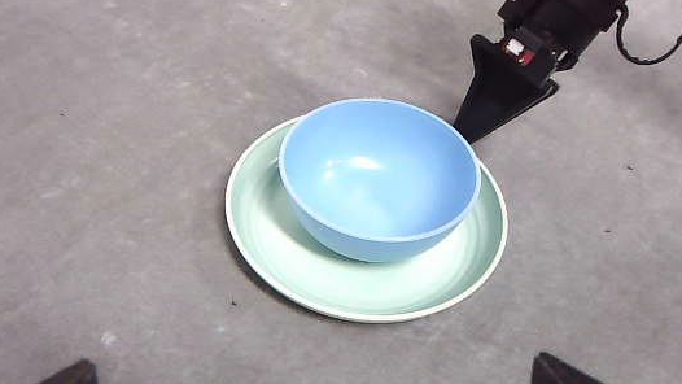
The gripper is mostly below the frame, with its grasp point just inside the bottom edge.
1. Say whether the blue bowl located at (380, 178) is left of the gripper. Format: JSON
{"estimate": false}
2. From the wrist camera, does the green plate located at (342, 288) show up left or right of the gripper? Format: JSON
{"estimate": "right"}
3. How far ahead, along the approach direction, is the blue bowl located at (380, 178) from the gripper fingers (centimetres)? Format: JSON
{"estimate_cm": 34.1}
